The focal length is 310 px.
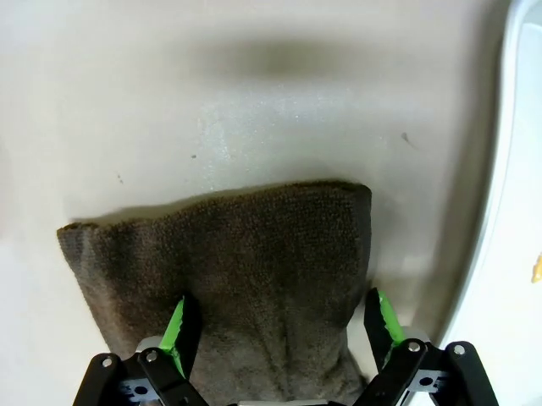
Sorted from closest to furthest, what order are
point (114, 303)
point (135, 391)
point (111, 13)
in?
1. point (135, 391)
2. point (111, 13)
3. point (114, 303)

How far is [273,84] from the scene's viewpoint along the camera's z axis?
0.116 metres

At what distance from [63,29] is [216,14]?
0.078 m

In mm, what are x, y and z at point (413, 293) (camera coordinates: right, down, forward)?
(75, 44, 147)

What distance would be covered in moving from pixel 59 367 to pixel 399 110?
294mm

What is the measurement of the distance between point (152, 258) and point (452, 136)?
147 mm

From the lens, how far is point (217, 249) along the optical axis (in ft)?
0.437

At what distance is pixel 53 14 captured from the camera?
102 millimetres

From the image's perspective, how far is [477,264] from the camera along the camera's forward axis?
11.1 centimetres

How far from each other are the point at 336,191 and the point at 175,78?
0.081m

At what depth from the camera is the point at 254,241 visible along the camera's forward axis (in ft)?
0.428

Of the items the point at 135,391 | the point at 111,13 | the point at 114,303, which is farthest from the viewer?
the point at 114,303

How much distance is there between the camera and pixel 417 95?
114 mm

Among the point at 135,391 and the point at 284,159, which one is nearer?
the point at 135,391

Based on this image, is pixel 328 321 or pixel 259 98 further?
pixel 328 321

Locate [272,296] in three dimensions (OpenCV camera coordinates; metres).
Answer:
(0.000, 0.040, 0.139)

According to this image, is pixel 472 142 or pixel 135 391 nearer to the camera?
pixel 135 391

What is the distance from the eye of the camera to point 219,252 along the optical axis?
133 millimetres

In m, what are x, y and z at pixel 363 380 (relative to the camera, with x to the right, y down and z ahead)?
(0.057, 0.106, 0.166)

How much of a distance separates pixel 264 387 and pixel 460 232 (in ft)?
0.447

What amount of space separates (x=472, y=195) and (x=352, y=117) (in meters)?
0.072

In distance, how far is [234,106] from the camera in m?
0.119

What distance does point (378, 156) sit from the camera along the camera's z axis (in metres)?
0.124
